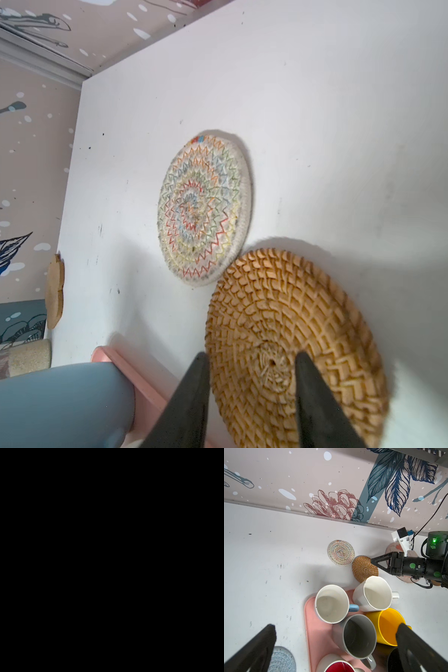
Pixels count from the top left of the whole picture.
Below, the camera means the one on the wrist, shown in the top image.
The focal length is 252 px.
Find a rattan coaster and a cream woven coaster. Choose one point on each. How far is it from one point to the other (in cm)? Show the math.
Rattan coaster: pixel (297, 340), depth ≈ 12.3 cm
Cream woven coaster: pixel (204, 209), depth ≈ 17.7 cm
Difference across the image ≈ 8.3 cm
Depth difference = 17.7 - 12.3 = 5.4 cm
Distance = √(difference across the image² + depth difference²) = √(8.3² + 5.4²) = 9.9 cm
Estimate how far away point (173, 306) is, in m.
0.203
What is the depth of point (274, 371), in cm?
13.0
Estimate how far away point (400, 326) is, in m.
0.095
